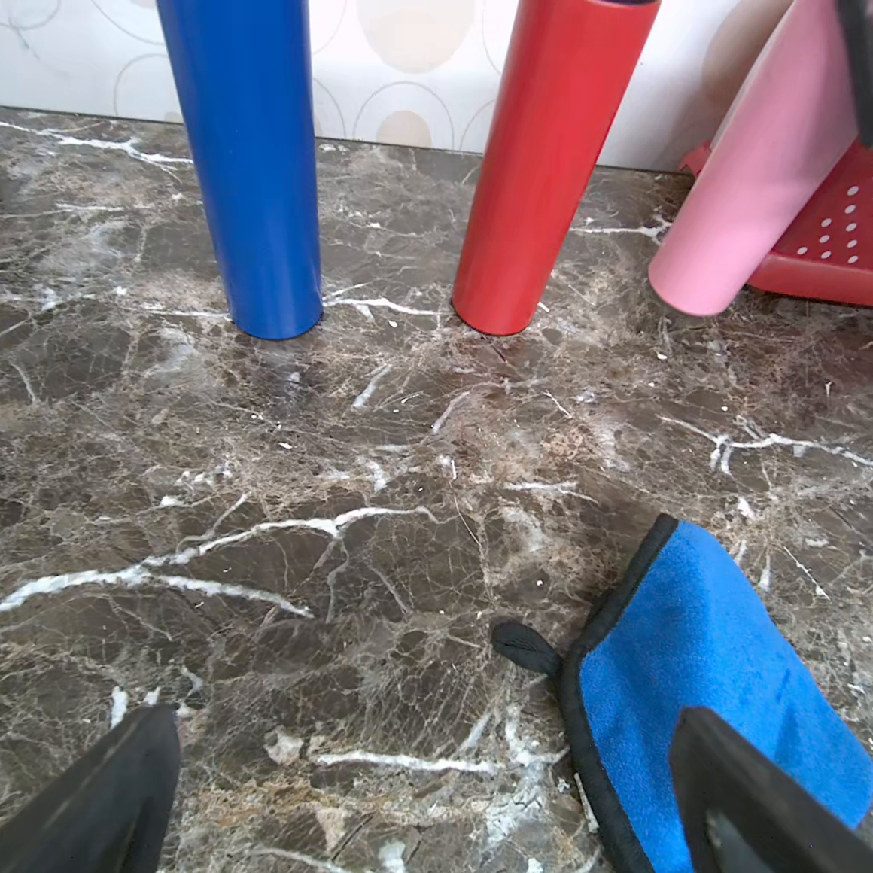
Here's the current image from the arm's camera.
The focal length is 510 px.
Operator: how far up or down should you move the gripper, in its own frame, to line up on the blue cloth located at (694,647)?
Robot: Down: 3.3 inches.
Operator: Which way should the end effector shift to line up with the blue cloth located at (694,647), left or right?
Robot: Right.
